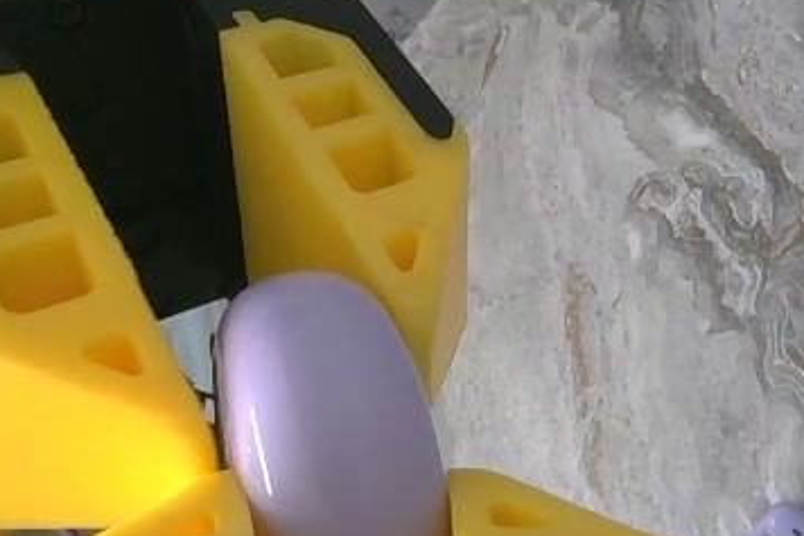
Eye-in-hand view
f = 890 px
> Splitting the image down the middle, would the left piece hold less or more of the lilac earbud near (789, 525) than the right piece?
less
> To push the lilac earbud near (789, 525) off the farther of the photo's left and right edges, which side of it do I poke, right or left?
right
